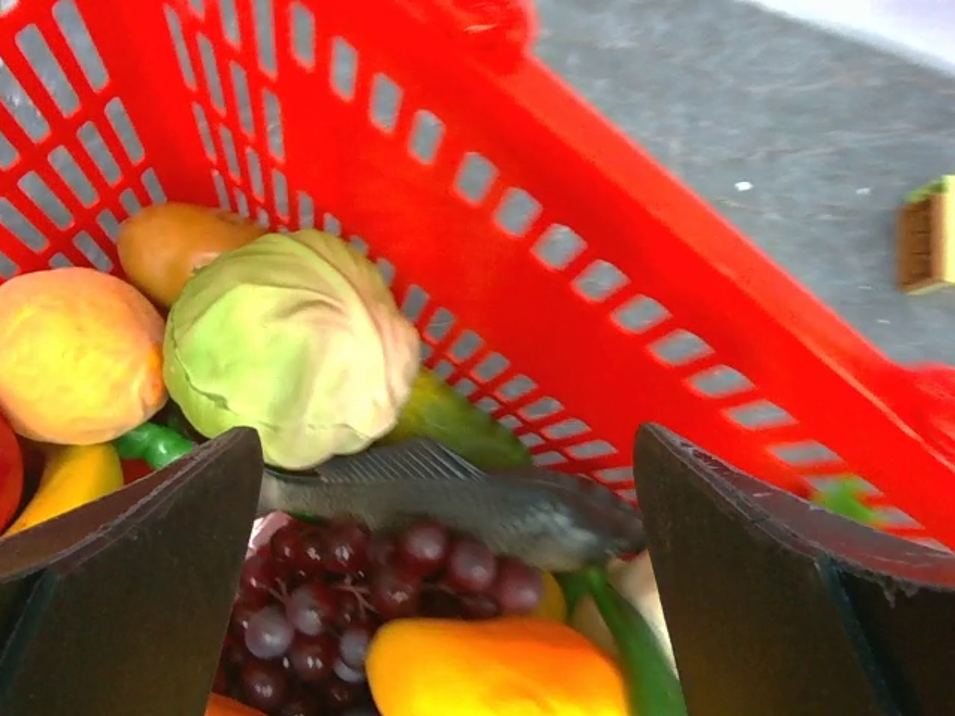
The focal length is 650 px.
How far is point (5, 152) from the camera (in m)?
0.24
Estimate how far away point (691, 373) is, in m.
0.19
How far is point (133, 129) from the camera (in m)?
0.29
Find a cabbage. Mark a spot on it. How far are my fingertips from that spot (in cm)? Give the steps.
Where the fingertips would meet: pixel (444, 441), depth ≈ 14.9 cm
Cabbage: pixel (291, 343), depth ≈ 22.0 cm
Forward = object depth − fingertip depth = 22.0 − 14.9 = 7.1 cm
Right of the fingertips ≈ -5.3 cm
Down from the fingertips ≈ -2.4 cm
Total distance = √(forward² + right² + down²) = √(7.1² + (-5.3)² + (-2.4)²) = 9.2 cm
